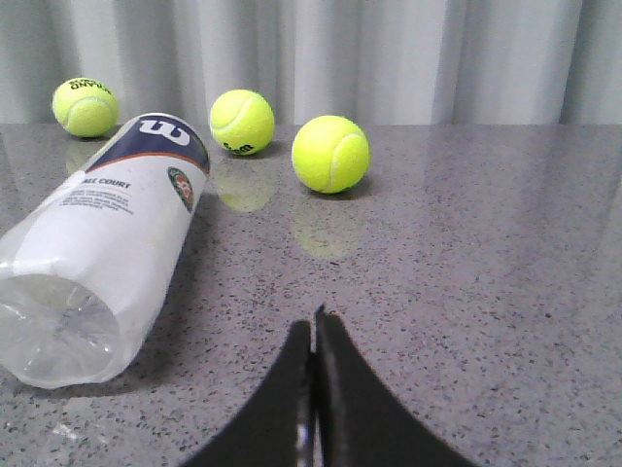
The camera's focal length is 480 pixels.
Operator: How much more forward travel do the fingers need to be level with the ball @ (240, 114)? Roughly is fine.
Robot: About 0.40 metres, forward only.
Operator: The ball @ (240, 114) left of the gripper? Write 1 for yes and 0 for no.
Robot: 1
